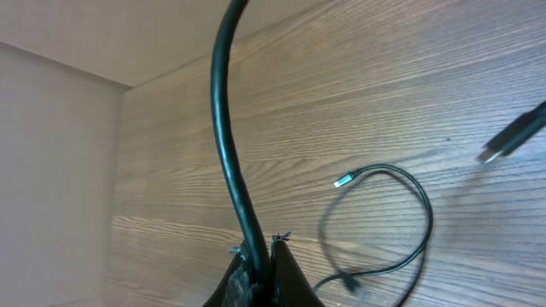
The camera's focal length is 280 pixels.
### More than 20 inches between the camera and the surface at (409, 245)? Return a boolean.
False

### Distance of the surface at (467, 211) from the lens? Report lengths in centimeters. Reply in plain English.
Along the camera's viewing axis, the surface at (467, 211) is 30 centimeters out.

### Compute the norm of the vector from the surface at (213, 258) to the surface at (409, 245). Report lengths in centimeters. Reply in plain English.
Going straight from the surface at (213, 258) to the surface at (409, 245) covers 35 centimeters.

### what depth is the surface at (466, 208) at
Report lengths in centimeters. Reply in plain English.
Relative to the camera, the surface at (466, 208) sits at a depth of 30 centimeters.

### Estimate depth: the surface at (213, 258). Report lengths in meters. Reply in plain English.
Along the camera's viewing axis, the surface at (213, 258) is 0.53 meters out.

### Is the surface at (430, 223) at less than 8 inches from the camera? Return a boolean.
False

